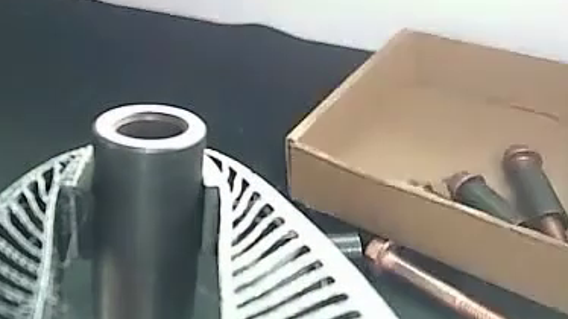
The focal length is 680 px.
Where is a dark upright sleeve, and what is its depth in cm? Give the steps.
Location: (149, 222)
Opposite edges: (91, 220), (202, 223)
Apparent span = sqrt((202 - 91)**2 + (223 - 220)**2) = 111 px
Physical span ~ 2.0 cm
Distance from the camera = focal length * physical span / apparent span = 680 * 2.0 / 111 = 12.3 cm
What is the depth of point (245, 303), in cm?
9.2
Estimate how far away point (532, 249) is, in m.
0.292
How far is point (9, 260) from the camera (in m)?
0.100
